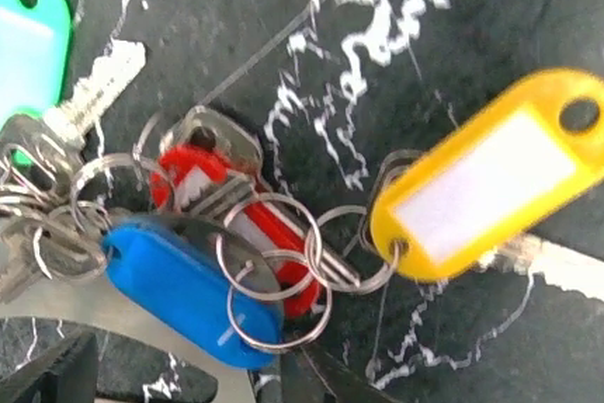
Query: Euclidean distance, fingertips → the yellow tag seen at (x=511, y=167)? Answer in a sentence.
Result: It measures 3.2 inches.
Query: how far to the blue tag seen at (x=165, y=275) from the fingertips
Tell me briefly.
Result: roughly 0.7 inches
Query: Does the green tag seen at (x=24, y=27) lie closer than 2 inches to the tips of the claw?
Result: no
